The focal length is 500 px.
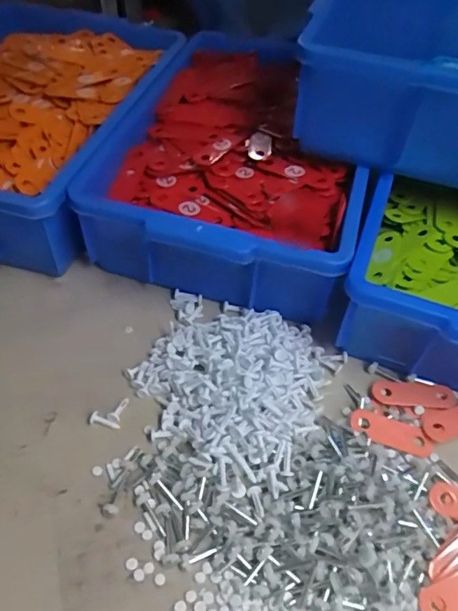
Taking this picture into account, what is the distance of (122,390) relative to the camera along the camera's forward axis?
0.410m

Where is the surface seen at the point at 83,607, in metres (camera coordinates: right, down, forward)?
(-0.092, 0.190, 0.307)

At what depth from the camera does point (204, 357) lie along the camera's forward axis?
41.8 cm

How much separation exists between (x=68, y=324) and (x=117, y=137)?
186 millimetres

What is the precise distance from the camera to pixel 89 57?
1.901ft

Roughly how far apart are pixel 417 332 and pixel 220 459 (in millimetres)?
176

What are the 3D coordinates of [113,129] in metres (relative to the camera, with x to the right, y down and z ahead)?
(-0.111, -0.168, 0.482)

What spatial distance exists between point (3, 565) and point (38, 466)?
0.067 metres

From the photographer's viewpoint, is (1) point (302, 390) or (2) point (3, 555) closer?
(2) point (3, 555)

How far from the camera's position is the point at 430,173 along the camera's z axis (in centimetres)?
43.9

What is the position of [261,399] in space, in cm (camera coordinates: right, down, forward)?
(2.5, 7.3, 38.3)

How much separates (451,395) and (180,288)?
0.848ft

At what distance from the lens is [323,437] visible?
38.4cm

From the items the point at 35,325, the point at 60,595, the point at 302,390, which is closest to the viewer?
the point at 60,595

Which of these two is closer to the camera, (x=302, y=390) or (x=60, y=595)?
(x=60, y=595)

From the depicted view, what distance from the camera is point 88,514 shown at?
0.343m

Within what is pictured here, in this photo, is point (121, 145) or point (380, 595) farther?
point (121, 145)

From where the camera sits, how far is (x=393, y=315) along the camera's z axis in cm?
37.6

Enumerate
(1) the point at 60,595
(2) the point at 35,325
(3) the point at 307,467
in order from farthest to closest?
(2) the point at 35,325 → (3) the point at 307,467 → (1) the point at 60,595

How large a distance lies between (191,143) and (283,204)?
0.122 metres

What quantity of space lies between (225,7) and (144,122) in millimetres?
733

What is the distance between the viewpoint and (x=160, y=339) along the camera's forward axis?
1.428 ft

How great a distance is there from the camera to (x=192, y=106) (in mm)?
535
